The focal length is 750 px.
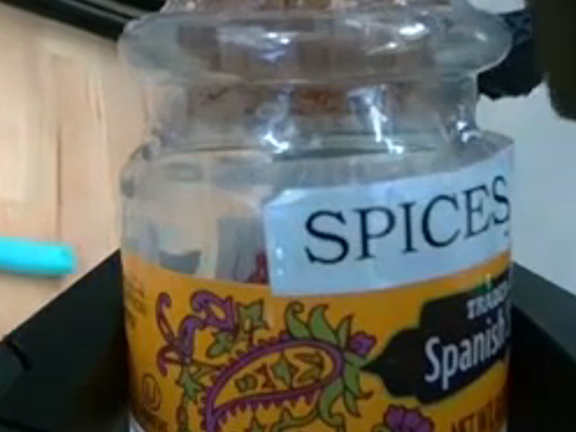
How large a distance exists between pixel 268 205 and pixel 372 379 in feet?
0.061

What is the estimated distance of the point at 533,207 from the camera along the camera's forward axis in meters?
2.871

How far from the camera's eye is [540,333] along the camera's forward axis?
0.261 ft

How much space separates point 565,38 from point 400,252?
3.4 cm

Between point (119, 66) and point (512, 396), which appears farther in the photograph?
point (119, 66)

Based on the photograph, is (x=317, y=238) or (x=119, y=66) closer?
(x=317, y=238)

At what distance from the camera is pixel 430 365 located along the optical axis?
2.75 inches

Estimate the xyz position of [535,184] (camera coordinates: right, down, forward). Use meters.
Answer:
(0.947, -0.129, 3.001)

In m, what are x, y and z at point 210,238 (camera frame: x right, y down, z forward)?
(-0.007, 0.002, 0.065)

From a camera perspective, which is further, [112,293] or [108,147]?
[108,147]

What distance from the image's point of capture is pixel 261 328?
6.7 centimetres

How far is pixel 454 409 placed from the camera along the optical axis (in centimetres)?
7.3

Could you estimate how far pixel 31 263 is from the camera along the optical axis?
1.432ft

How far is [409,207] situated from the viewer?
0.211ft

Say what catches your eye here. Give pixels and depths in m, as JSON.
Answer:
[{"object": "spice jar", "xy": [321, 203], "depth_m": 0.062}]

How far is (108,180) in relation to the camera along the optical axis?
52.5 centimetres

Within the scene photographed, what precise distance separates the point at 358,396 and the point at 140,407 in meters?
0.023
